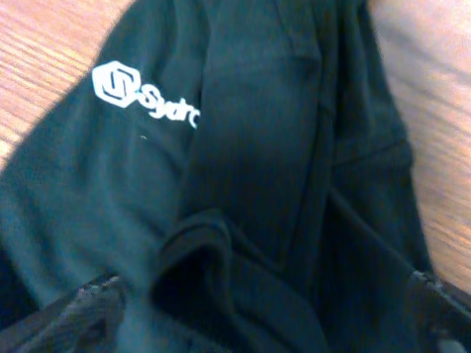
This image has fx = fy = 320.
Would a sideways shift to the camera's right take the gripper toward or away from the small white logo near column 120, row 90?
away from
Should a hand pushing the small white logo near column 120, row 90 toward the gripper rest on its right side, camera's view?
no
